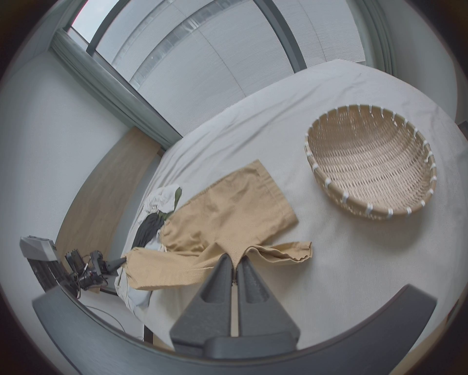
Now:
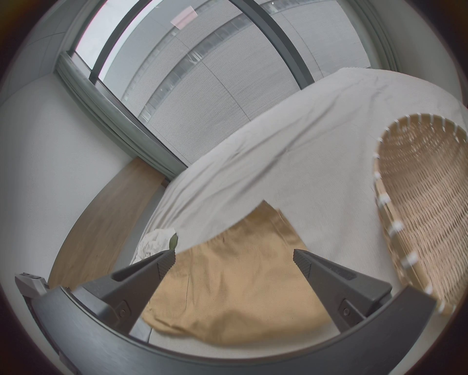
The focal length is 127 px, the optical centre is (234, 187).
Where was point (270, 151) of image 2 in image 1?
[257, 123]
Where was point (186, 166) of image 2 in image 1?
[181, 136]
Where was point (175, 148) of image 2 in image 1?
[172, 118]
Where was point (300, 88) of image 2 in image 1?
[294, 71]
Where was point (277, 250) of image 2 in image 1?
[255, 182]
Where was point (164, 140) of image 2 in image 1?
[161, 110]
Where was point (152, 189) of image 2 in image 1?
[149, 156]
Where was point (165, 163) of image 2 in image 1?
[162, 132]
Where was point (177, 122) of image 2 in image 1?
[174, 93]
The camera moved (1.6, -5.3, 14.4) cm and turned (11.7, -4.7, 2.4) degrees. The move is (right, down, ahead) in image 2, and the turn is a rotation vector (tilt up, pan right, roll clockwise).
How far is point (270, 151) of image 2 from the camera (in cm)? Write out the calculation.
In image 1: (257, 123)
Lens distortion: small
Corrected for the turn = (257, 123) rotated by (-11.7, 4.7, -2.4) degrees = (264, 151)
Disparity in x = 264 - 270 = -6 px, too small to triangulate
Estimated depth ≈ 41.2 cm
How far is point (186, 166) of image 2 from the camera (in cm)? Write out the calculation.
In image 1: (181, 136)
Lens distortion: too large to triangulate
Estimated depth ≈ 130.1 cm
